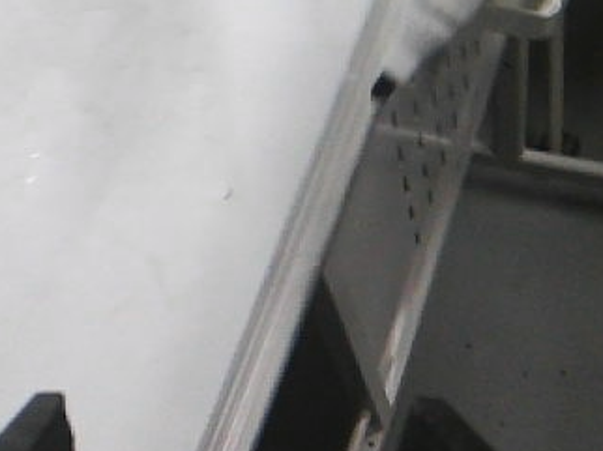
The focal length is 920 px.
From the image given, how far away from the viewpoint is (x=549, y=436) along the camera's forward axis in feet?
3.646

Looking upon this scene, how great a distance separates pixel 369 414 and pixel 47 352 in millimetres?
445

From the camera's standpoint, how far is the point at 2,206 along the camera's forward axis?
27.9 centimetres

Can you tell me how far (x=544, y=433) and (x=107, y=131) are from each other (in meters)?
0.922

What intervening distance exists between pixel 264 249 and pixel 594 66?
109.3cm

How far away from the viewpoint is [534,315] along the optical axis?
46.69 inches

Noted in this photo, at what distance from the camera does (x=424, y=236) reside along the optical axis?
0.765 m

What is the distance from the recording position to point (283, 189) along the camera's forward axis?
343 millimetres

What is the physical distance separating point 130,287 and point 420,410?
0.671ft

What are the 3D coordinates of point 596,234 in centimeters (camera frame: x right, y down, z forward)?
(37.8, 1.1, 122.6)

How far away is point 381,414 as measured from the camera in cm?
70.5

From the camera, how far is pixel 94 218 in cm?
29.7

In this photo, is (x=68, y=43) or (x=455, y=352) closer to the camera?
(x=68, y=43)

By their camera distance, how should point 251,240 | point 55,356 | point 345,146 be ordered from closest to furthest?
point 55,356 → point 251,240 → point 345,146

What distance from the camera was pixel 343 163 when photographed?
36.0 centimetres

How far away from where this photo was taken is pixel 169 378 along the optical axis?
30.6cm

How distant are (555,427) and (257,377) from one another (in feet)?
2.855

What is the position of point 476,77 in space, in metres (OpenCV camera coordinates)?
(0.154, -0.131, 0.829)

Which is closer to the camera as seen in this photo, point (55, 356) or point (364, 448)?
point (55, 356)

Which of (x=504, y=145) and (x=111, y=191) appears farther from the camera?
(x=504, y=145)

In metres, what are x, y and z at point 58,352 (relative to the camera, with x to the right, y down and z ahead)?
(-0.075, 0.040, 0.284)

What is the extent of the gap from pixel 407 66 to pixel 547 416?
0.990 m

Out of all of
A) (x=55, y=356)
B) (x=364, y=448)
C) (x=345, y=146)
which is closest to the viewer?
(x=55, y=356)
